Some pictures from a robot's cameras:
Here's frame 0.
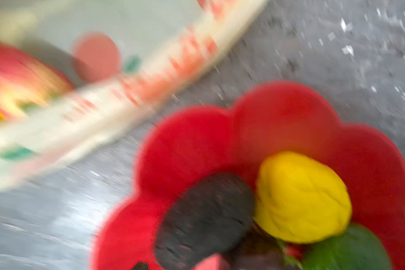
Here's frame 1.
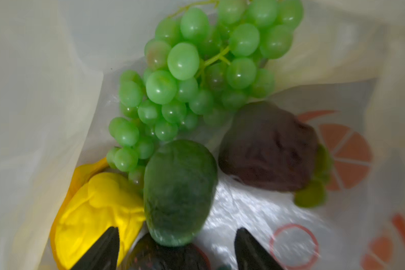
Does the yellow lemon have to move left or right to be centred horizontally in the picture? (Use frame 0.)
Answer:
Left.
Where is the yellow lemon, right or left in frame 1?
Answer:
Left.
